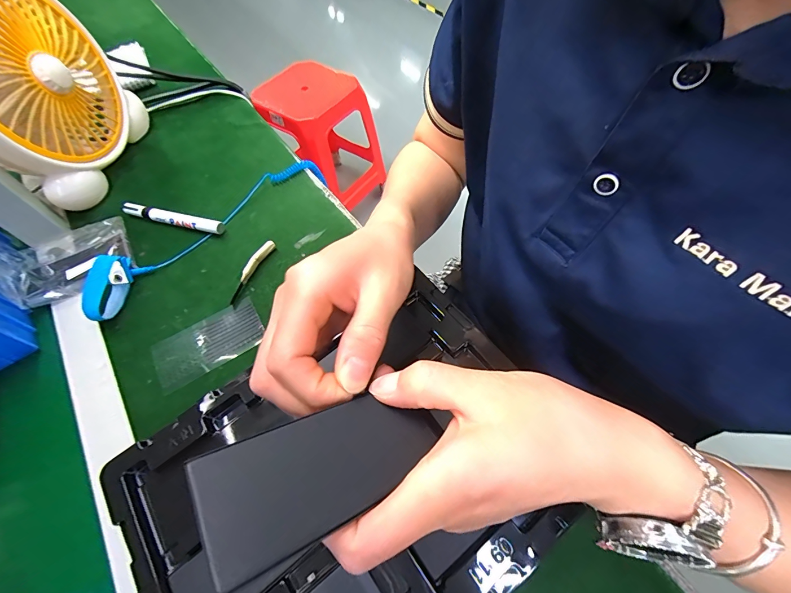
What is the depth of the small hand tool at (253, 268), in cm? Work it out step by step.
Edges: (274, 242), (230, 302)
Physical size across the view ≈ 8.4 cm
Size in pixels = √((274 − 230)² + (302 − 242)²) = 74 px
Focal length ≈ 350 px
Depth = focal length × physical size / size in pixels = 350 × 8.4 / 74 = 39.7 cm
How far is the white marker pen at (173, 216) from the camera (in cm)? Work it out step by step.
Edges: (121, 208), (224, 229)
Physical size across the view ≈ 13.3 cm
Size in pixels = √((224 − 121)² + (229 − 208)²) = 105 px
Depth = focal length × physical size / size in pixels = 350 × 13.3 / 105 = 44.3 cm
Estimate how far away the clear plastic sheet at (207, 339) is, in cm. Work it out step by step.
Edges: (155, 373), (260, 318)
Physical size across the view ≈ 12.2 cm
Size in pixels = √((260 − 155)² + (373 − 318)²) = 119 px
Depth = focal length × physical size / size in pixels = 350 × 12.2 / 119 = 35.9 cm
